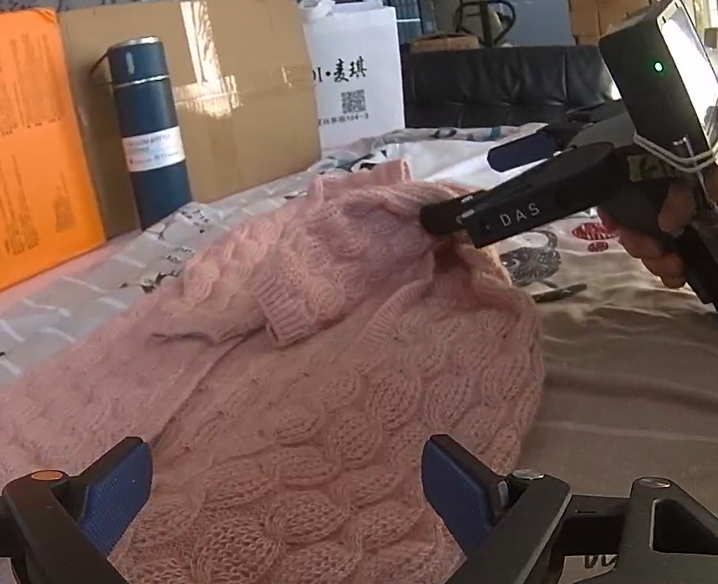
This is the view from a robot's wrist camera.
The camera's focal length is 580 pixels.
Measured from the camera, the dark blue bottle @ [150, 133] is 0.569 m away.
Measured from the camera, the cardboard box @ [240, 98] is 0.755 m away.
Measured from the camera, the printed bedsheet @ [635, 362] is 0.249 m away.
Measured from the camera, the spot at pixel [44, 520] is 0.076 m away.
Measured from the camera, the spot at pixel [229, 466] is 0.187 m away.
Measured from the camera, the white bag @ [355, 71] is 0.965 m away.
